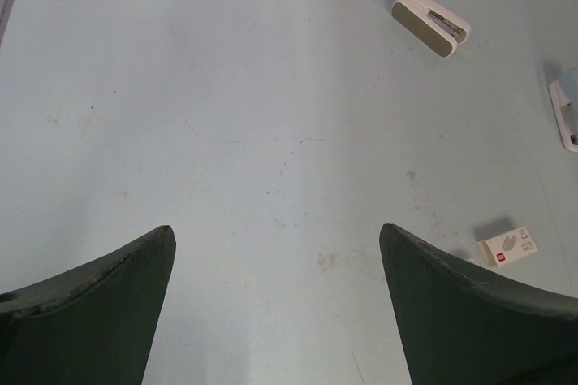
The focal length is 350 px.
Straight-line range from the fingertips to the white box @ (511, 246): 349 mm.
